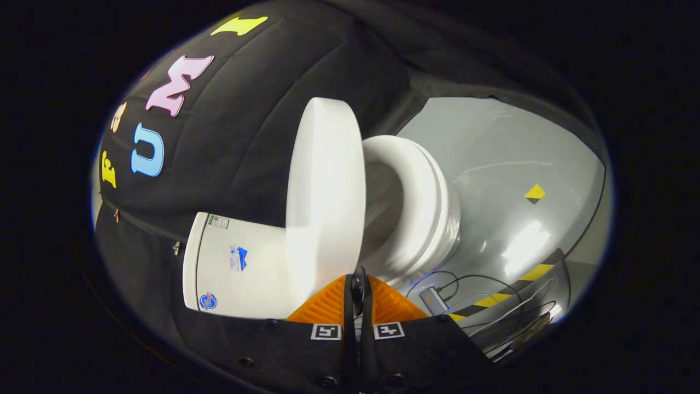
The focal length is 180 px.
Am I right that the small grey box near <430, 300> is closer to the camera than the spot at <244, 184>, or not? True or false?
true

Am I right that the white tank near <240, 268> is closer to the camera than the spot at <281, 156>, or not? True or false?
true

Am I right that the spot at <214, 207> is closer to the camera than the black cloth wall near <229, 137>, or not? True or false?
false

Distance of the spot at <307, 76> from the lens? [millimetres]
The camera is separated from the spot at <307, 76> by 524 mm.

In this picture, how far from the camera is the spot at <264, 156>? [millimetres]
Relative to the camera, the spot at <264, 156> sits at a depth of 722 mm.

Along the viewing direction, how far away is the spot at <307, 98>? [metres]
The spot at <307, 98> appears at a camera distance of 0.600 m.

